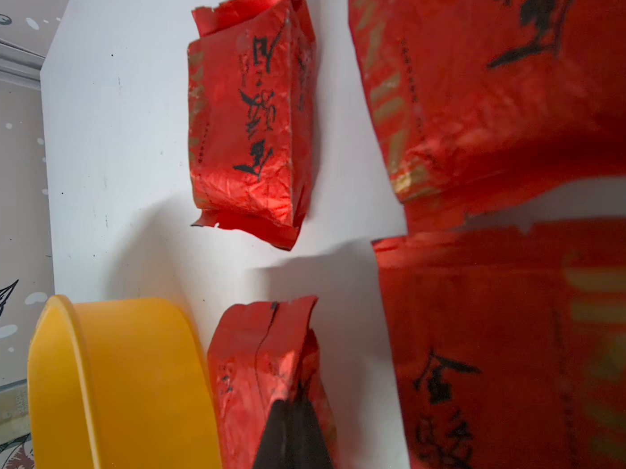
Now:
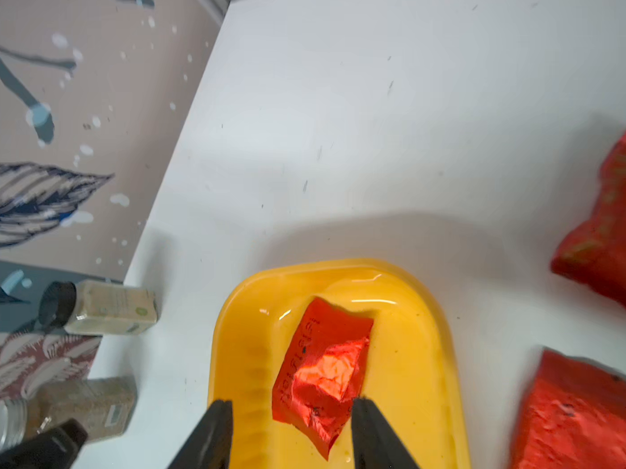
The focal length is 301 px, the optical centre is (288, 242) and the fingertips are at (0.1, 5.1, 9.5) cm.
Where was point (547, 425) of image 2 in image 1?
[222, 413]
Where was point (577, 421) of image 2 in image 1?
[236, 393]
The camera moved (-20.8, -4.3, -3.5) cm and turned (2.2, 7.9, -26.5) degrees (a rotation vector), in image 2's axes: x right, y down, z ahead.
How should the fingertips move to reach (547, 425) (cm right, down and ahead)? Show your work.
In image 1: (222, 413)
Lens distortion: small
Corrected for the turn = (222, 413) rotated by (-2.2, -7.9, 26.5) degrees = (97, 377)
Parallax in x = 97 - 547 = -450 px
Pixels from centre = 97 - 288 = -191 px
Depth = (focal length * move right - pixels from centre * move ahead) / parallax = (301 * (-20.8) - (-191) * (-3.5)) / (-450) = (-6260.8 - 668.5) / (-450) = -6929.3 / (-450) = 15.4 cm
Right of the camera ≈ 13.3 cm
Down from the camera ≈ 8.8 cm
From the fingertips = (right, down, depth) - fingertips = (13.3, 8.8, 15.4) - (0.1, 5.1, 9.5) = (13.2, 3.7, 5.9) cm
If I closed now, would that point be between the fingertips? no
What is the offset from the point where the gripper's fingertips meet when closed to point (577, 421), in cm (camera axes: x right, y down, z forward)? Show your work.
In image 1: (236, 393)
Lens distortion: small
Corrected for the turn = (236, 393) rotated by (-2.2, -7.9, 26.5) degrees = (122, 363)
Parallax in x = 122 - 577 = -455 px
Pixels from centre = 122 - 288 = -166 px
Depth = (focal length * move right - pixels from centre * move ahead) / parallax = (301 * (-20.8) - (-166) * (-3.5)) / (-455) = (-6260.8 - 581) / (-455) = -6841.8 / (-455) = 15.0 cm
Right of the camera ≈ 14.4 cm
Down from the camera ≈ 8.4 cm
From the fingertips = (right, down, depth) - fingertips = (14.4, 8.4, 15.0) - (0.1, 5.1, 9.5) = (14.3, 3.3, 5.5) cm
If I closed now, would that point be between the fingertips? no
